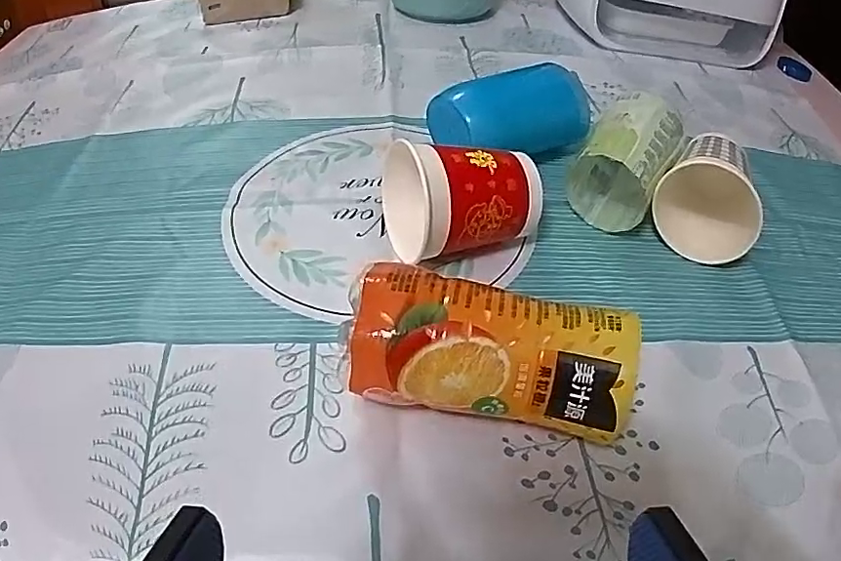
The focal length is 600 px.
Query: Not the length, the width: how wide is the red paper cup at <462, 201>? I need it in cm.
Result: Maybe 6.1 centimeters.
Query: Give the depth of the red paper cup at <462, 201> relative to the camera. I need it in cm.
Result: Around 30.7 centimeters.
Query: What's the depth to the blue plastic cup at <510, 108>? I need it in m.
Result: 0.373 meters.
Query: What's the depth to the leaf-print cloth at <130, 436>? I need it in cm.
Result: That's 26.9 centimeters.
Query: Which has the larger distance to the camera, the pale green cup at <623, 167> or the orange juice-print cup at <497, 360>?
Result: The pale green cup, by depth.
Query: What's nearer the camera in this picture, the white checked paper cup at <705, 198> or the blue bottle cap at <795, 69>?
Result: The nearer one is the white checked paper cup.
